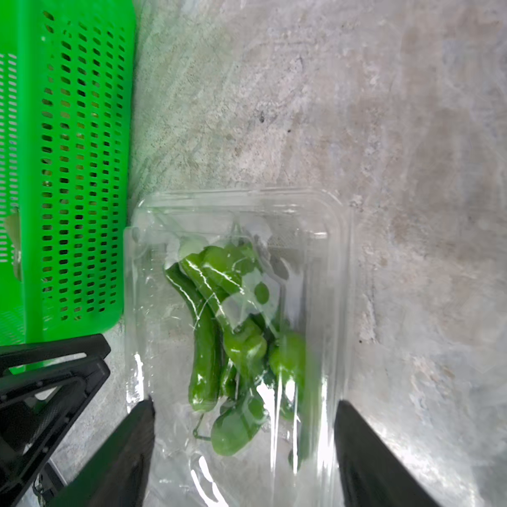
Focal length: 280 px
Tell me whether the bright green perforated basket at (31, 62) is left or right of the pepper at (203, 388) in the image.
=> left
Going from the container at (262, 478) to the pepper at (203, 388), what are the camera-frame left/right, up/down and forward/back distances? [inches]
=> left 1.5 inches, then up 3.0 inches, then back 1.4 inches
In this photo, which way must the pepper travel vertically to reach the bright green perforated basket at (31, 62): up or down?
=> up
